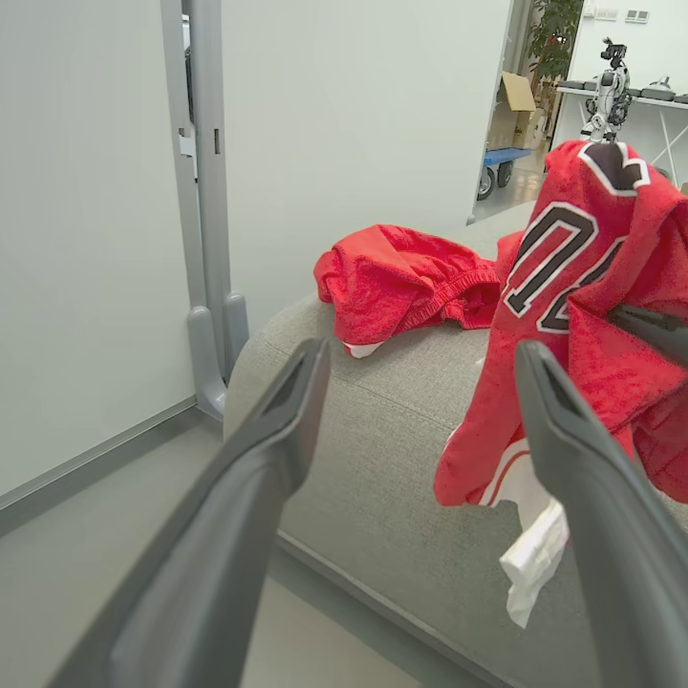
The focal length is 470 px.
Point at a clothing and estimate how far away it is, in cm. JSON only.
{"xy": [405, 280], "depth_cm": 42.0}
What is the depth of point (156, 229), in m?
0.63
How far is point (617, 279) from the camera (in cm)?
22.7
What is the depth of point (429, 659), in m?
0.53
